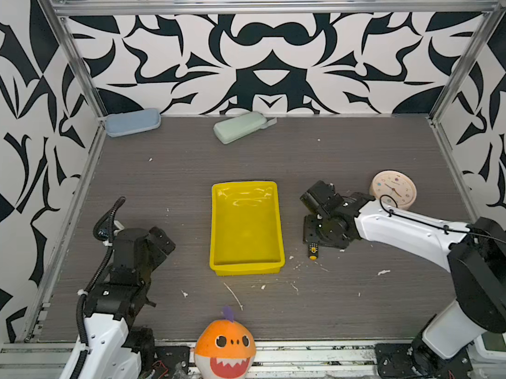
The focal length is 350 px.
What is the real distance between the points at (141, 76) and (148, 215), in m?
0.46
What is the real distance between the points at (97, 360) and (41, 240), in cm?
55.6
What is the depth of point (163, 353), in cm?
76.0
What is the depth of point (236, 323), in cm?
74.6
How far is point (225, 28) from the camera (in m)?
1.03
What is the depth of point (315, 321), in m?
0.81
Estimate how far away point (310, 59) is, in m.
1.10
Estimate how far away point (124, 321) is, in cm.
55.8
